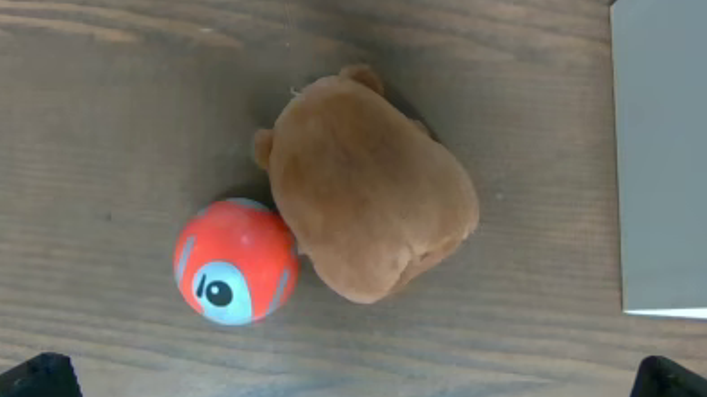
Input: Holding the orange ball still, which way must the gripper be shifted, right or left as the camera sees it, to end up at the orange ball?
Output: left
Input: Once the photo is flipped top to bottom, which side of the frame holds the orange ball, right or left?
Output: left
